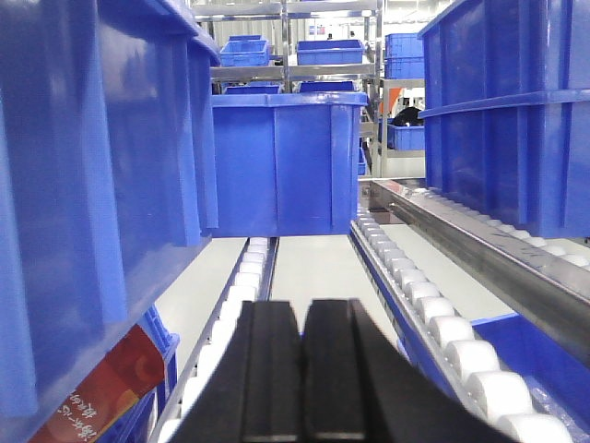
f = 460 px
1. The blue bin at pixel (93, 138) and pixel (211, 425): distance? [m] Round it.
0.16 metres.
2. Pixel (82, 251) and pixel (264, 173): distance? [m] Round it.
0.35 metres.
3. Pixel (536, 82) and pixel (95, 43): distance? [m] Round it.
0.51 metres.
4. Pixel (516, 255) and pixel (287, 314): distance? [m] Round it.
0.42 metres.
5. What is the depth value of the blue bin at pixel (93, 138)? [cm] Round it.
20 centimetres.
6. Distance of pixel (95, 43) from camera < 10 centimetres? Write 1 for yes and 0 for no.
0
